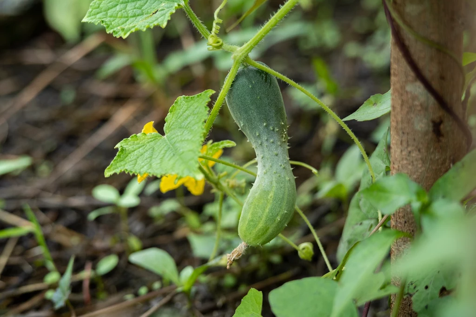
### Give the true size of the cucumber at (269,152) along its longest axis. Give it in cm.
11.5

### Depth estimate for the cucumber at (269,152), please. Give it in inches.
17.9

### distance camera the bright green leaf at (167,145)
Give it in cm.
40.7

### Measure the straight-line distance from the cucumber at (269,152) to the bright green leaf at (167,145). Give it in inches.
3.1

